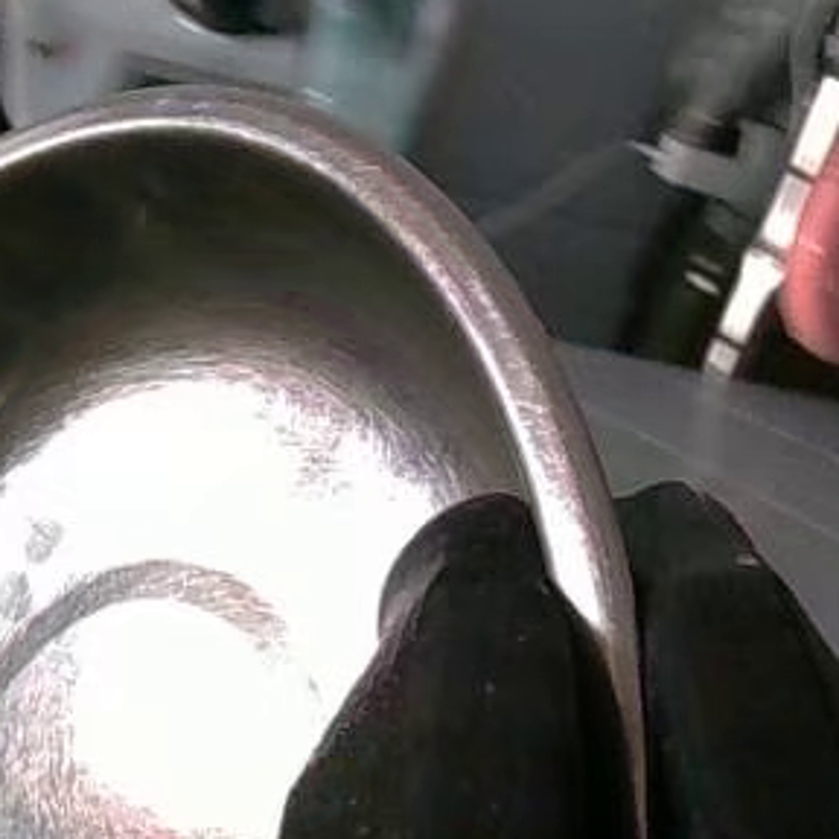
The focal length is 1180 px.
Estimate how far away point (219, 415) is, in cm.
14.8
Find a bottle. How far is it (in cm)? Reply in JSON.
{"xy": [362, 77], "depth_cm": 67.2}
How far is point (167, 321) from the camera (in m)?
0.15
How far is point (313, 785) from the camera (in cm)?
6.6
